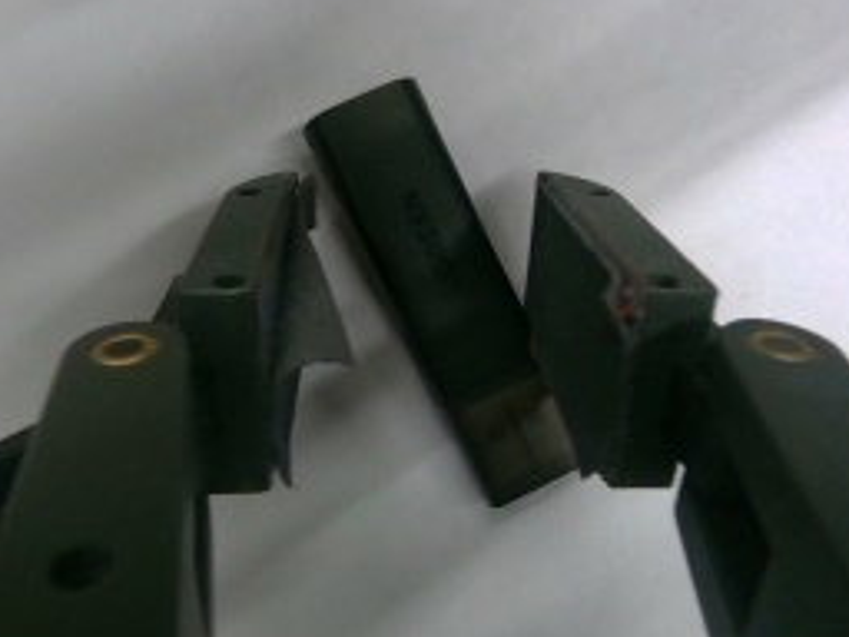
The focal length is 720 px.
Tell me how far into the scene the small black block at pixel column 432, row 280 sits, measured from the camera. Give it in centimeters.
about 10.6 centimeters

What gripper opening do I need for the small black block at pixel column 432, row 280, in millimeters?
about 17 millimeters

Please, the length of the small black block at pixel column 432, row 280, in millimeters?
about 62 millimeters

